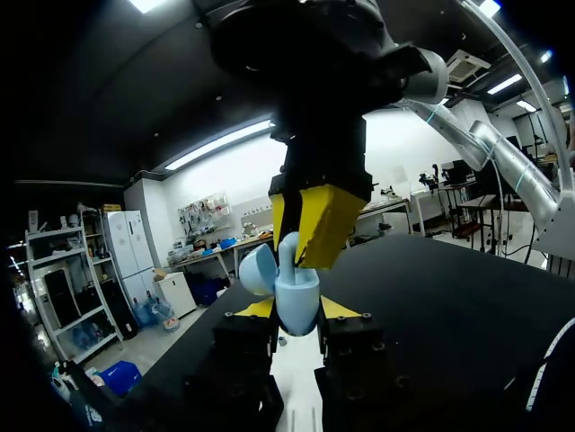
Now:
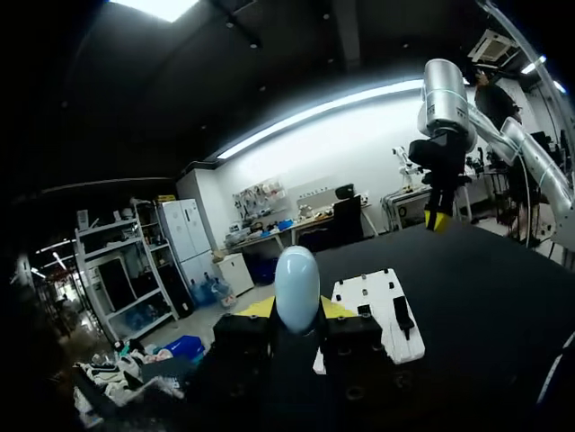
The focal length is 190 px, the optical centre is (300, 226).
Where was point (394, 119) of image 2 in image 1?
hidden
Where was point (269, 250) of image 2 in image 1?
[211, 270]
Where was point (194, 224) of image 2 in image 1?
[137, 238]
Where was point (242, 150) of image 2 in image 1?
[190, 162]
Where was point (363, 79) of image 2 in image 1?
hidden
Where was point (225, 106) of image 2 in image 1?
[179, 114]
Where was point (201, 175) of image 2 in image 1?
[148, 186]
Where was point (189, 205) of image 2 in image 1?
[133, 217]
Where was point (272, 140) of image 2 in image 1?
[221, 154]
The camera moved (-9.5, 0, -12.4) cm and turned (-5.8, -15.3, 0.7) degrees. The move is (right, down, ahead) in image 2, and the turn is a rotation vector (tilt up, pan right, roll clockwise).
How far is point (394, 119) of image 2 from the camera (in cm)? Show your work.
In image 1: hidden, so can't triangulate
Estimated depth: about 268.2 cm
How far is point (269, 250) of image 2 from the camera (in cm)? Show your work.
In image 1: (211, 270)
Lens distortion: too large to triangulate
Estimated depth: about 352.7 cm
